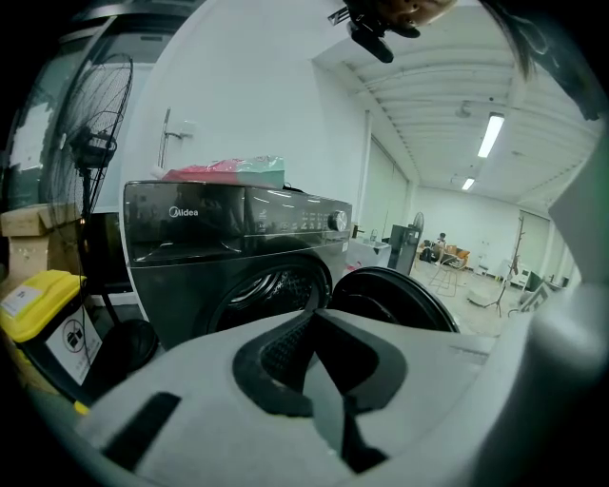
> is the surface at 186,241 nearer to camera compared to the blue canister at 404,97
Not visible
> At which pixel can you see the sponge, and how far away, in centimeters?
No sponge in view
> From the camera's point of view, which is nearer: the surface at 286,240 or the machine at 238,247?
machine at 238,247
